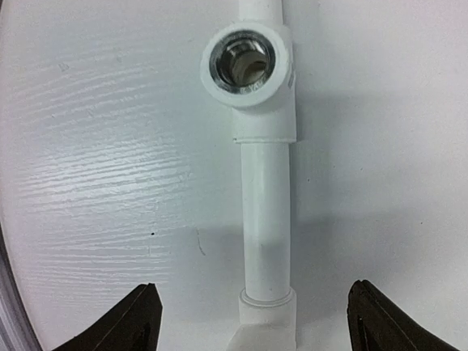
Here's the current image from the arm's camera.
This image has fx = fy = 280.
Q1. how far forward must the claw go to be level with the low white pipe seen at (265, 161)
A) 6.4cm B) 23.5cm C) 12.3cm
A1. A)

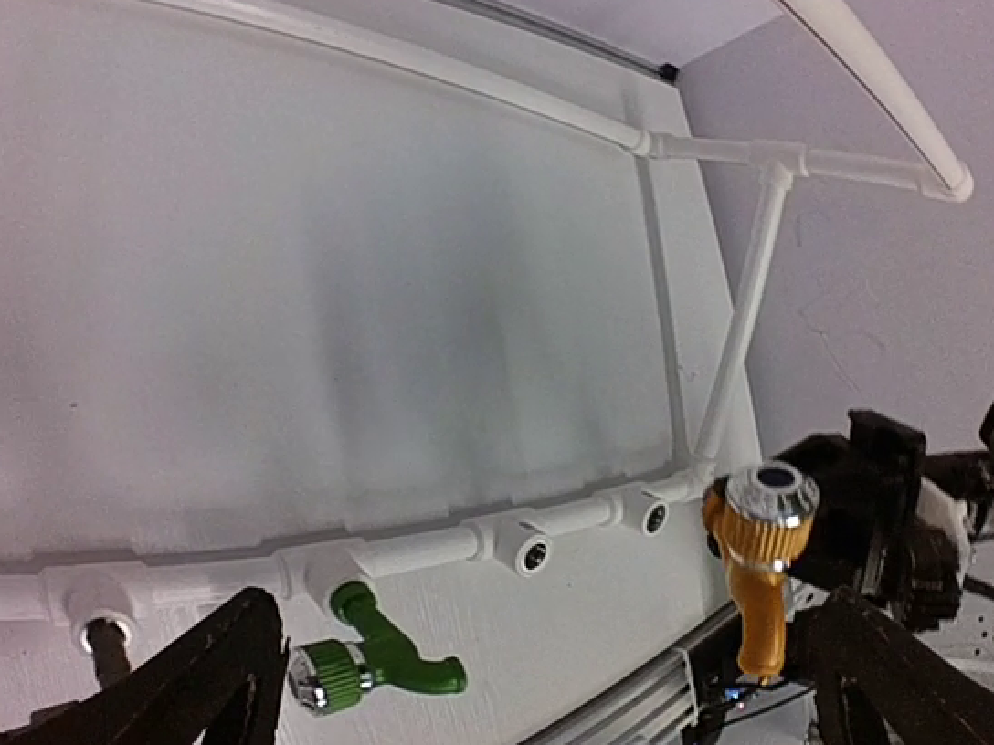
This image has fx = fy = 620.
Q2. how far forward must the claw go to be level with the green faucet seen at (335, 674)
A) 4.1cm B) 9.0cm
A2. B)

